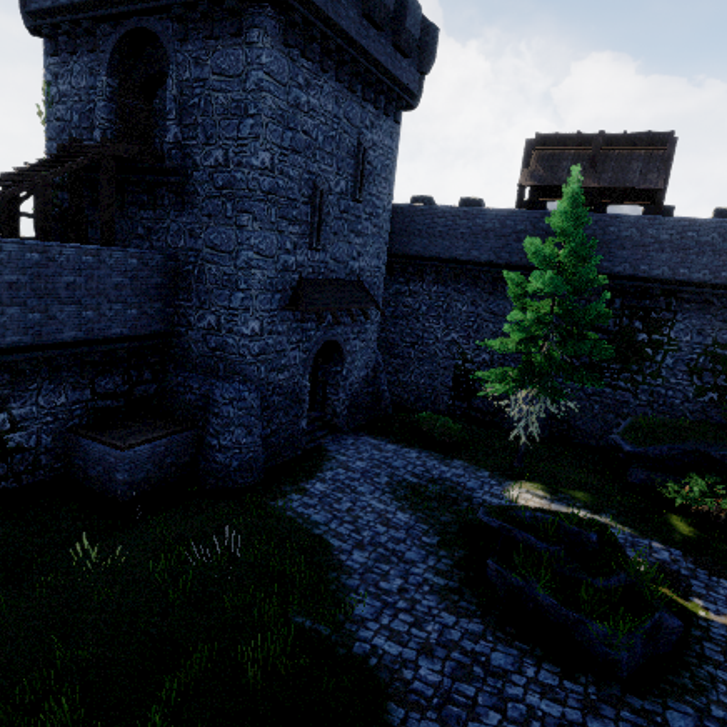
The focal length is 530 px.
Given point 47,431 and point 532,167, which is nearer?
point 47,431

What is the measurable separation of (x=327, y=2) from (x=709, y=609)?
63.0ft

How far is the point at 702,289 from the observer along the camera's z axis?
22.7 meters

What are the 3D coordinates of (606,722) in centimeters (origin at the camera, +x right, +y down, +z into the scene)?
(377, 560, 819)

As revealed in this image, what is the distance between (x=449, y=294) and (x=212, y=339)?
47.9 ft

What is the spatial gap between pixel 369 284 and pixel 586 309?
9.17 m

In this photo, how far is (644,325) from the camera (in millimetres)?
24195

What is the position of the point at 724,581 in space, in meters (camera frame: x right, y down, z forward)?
(9.11, 5.51, 13.44)

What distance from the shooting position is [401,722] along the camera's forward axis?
8089 mm

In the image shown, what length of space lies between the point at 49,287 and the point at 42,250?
3.05 feet

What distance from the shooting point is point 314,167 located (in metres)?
18.1

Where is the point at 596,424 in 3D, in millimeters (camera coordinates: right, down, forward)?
(11099, 2951, 25551)

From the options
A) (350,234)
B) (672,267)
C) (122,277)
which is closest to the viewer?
(122,277)

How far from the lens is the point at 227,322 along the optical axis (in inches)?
661

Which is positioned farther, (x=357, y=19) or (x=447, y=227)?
(x=447, y=227)

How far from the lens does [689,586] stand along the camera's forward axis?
12.9 m

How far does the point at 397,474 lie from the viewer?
1852cm

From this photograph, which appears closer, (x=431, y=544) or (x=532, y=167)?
(x=431, y=544)

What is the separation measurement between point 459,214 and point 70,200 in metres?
17.4

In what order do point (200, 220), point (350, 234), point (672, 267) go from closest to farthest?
point (200, 220) < point (350, 234) < point (672, 267)

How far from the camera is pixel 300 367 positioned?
19.5 metres

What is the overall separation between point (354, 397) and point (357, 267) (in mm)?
5769

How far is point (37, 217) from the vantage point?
1422cm
